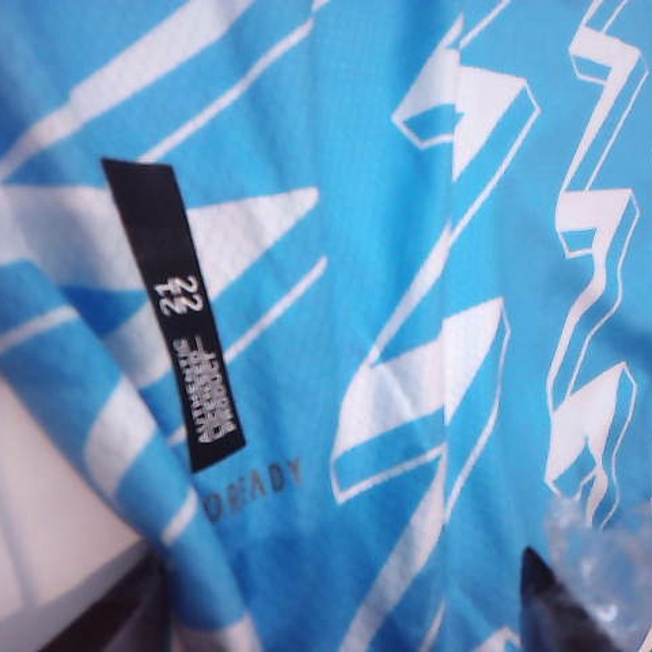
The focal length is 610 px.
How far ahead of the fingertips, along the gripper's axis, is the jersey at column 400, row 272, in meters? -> 0.052 m.
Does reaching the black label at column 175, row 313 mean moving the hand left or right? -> Left.
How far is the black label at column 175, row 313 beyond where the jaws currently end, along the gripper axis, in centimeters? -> 1.9 cm.
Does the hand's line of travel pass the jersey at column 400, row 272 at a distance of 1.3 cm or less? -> No.
